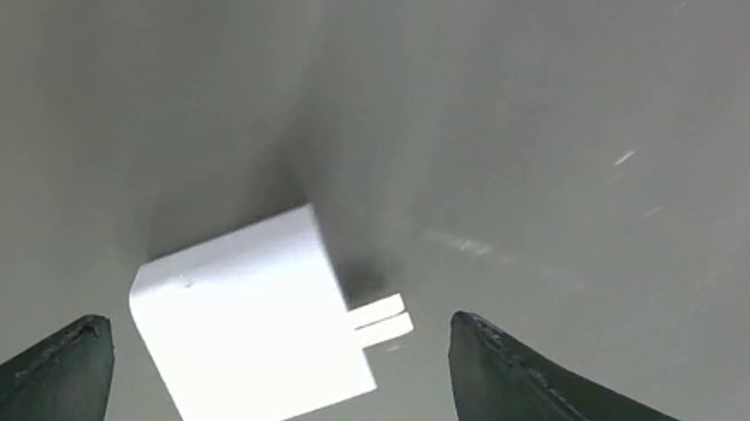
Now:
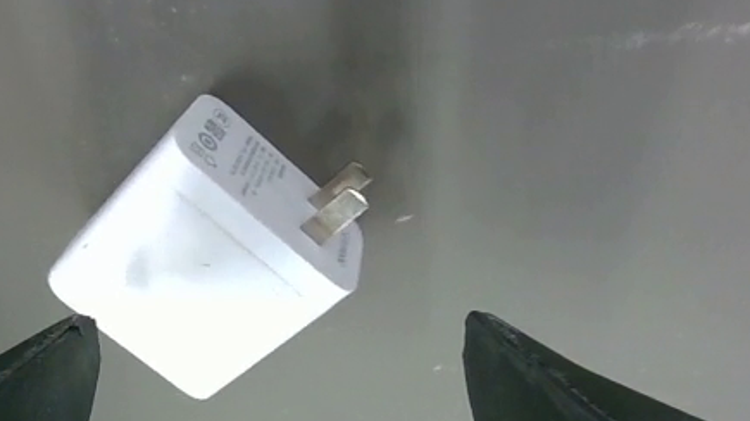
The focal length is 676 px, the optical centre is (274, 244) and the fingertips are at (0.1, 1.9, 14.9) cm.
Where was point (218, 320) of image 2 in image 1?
[261, 380]
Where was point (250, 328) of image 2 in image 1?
[284, 395]
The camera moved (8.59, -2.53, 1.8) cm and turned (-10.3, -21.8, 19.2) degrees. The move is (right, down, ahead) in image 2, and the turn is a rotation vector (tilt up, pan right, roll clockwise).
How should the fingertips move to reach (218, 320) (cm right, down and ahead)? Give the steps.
In image 1: (261, 380)
Lens distortion: small
Corrected for the turn = (261, 380) rotated by (10.3, 21.8, -19.2) degrees = (551, 215)
Parallax in x = 551 - 218 = 333 px
Pixels from centre = 551 - 274 = 277 px
Depth = (focal length × move right - pixels from centre × move ahead) / parallax = (676 × 8.59 - 277 × 1.8) / 333 = (5806.84 - 498.6) / 333 = 5308.24 / 333 = 15.9 cm
Right of the camera = (x - centre x) × depth / focal length = (218 - 274) × 15.9 / 676 = -1.3 cm
Down from the camera = (y - centre y) × depth / focal length = (320 - 244) × 15.9 / 676 = 1.8 cm
Offset = (right, down, depth) - fingertips = (-1.3, 1.8, 15.9) - (0.1, 1.9, 14.9) = (-1.4, -0.1, 1.0) cm
Between the fingers? maybe
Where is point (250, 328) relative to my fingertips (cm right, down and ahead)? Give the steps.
In image 1: (284, 395)
Lens distortion: small
Corrected for the turn = (284, 395) rotated by (10.3, 21.8, -19.2) degrees = (582, 222)
Parallax in x = 582 - 250 = 332 px
Pixels from centre = 582 - 274 = 308 px
Depth = (focal length × move right - pixels from centre × move ahead) / parallax = (676 × 8.59 - 308 × 1.8) / 332 = (5806.84 - 554.4) / 332 = 5252.44 / 332 = 15.8 cm
Right of the camera = (x - centre x) × depth / focal length = (250 - 274) × 15.8 / 676 = -0.6 cm
Down from the camera = (y - centre y) × depth / focal length = (328 - 244) × 15.8 / 676 = 2.0 cm
Offset = (right, down, depth) - fingertips = (-0.6, 2.0, 15.8) - (0.1, 1.9, 14.9) = (-0.7, 0.1, 0.9) cm
Between the fingers? maybe
